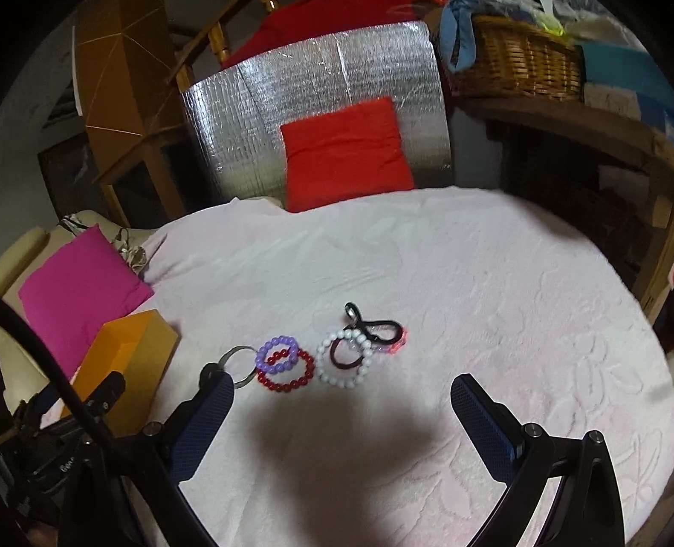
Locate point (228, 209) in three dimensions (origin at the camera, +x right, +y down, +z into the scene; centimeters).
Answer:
(-30.7, -18.8, 69.0)

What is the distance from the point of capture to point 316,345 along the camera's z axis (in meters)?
0.286

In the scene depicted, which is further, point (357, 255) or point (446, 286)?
point (357, 255)

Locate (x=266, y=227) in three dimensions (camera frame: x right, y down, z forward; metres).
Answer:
(-0.177, -0.117, 0.636)

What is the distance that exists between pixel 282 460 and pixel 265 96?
1.065 metres

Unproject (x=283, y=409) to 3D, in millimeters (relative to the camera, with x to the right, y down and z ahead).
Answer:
(-53, 132, 227)

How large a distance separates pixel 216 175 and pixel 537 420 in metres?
1.247

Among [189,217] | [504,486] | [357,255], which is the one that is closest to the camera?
[504,486]

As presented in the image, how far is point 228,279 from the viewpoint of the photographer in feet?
1.570

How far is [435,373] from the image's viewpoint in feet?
0.737

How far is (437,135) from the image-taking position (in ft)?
2.697

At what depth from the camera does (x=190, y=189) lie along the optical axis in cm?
95.4

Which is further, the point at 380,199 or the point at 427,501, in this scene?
the point at 380,199

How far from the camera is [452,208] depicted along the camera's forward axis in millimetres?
501

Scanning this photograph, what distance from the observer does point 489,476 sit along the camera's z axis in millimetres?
128

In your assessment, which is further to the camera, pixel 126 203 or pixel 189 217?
pixel 126 203

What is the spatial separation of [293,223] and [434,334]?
0.459 meters

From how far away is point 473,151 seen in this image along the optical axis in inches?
32.96

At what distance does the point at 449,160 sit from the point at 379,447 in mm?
987

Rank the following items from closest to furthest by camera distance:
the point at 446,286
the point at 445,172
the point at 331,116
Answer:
the point at 446,286, the point at 331,116, the point at 445,172

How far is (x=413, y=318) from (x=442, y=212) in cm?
29.8

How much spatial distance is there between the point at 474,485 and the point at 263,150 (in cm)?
112.1

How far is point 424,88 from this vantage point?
720 mm
